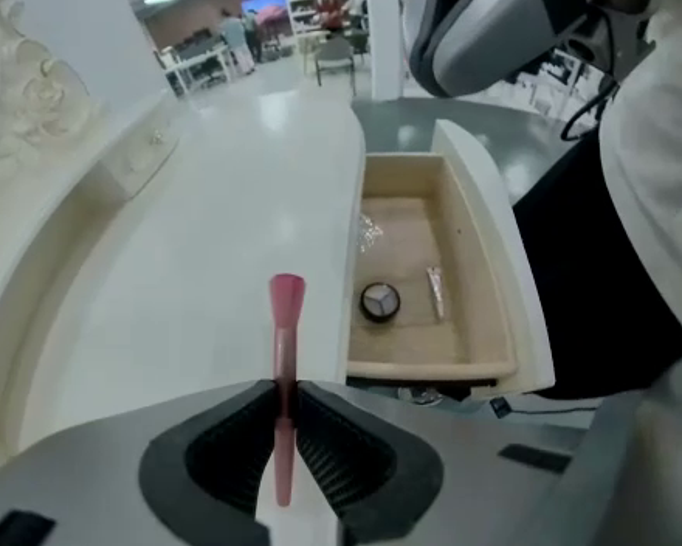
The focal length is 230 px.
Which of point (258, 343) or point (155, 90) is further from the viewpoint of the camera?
point (155, 90)

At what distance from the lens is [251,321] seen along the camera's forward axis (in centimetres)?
15.9

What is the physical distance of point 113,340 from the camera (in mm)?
142

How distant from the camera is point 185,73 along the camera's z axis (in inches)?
126.23

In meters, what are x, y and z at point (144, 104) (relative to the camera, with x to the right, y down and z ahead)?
(-0.289, -0.269, 0.231)

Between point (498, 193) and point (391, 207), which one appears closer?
point (498, 193)

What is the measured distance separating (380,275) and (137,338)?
0.982ft

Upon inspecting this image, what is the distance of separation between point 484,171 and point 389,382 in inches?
11.46

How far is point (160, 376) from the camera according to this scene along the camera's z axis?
13.3 centimetres

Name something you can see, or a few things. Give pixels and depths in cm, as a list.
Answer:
- round dark compact (382, 303): 30.2 cm
- small pale tube (437, 292): 32.2 cm
- thin pink makeup stick (287, 321): 11.3 cm
- drawer (411, 338): 29.0 cm

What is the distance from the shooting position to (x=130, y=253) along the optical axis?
0.190m

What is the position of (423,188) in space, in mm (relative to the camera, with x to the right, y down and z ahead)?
(146, -143, 395)

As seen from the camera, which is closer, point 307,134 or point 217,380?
point 217,380

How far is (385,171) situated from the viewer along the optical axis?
1.266 ft

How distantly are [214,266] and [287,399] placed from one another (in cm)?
13.4

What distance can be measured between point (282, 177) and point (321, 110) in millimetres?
179

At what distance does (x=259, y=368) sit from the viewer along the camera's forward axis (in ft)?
0.470

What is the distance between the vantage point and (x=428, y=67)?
0.249 feet
